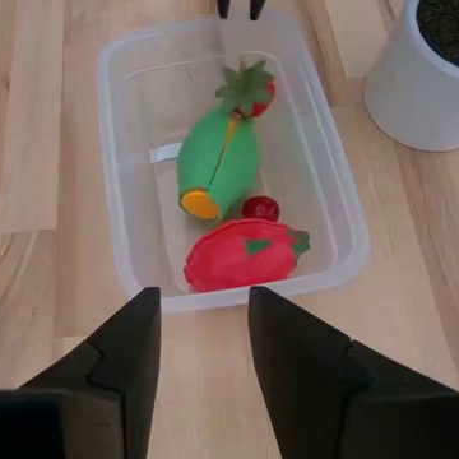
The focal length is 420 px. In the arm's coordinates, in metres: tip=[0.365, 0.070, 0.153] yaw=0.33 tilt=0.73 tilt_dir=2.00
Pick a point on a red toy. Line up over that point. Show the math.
Red toy: at (244, 255)
Spot straight below the gripper: (214, 356)
Gap right in the picture ≈ 0.018 m
Gap up in the picture ≈ 0.050 m
Picture right, in the arm's axes = (cos(yaw), sin(yaw)) = (cos(0.33), sin(0.33)) = (0.946, 0.324)
Picture up, in the arm's axes = (-sin(yaw), cos(yaw)) = (-0.324, 0.946)
Move = gap right × picture right + gap up × picture up = 0.018 × (0.946, 0.324) + 0.050 × (-0.324, 0.946) = (0.001, 0.053) m
New position = tip + move = (0.365, 0.070) + (0.001, 0.053) = (0.366, 0.123) m
Distance to move = √(0.001² + 0.053²) = 0.053 m
Lined up to begin with (within 0.02 m)? 0.053 ≥ 0.02, so no
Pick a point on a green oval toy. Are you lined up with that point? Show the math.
Green oval toy: at (218, 157)
Spot straight below the gripper: (214, 356)
Gap right in the picture ≈ 0.006 m
Gap up in the picture ≈ 0.114 m
Picture right, in the arm's axes = (cos(yaw), sin(yaw)) = (cos(0.33), sin(0.33)) = (0.946, 0.324)
Picture up, in the arm's axes = (-sin(yaw), cos(yaw)) = (-0.324, 0.946)
Move = gap right × picture right + gap up × picture up = 0.006 × (0.946, 0.324) + 0.114 × (-0.324, 0.946) = (-0.031, 0.110) m
New position = tip + move = (0.365, 0.070) + (-0.031, 0.110) = (0.334, 0.180) m
Distance to move = √((-0.031)² + 0.110²) = 0.114 m
Lined up (within 0.02 m)? 0.114 ≥ 0.02, so no
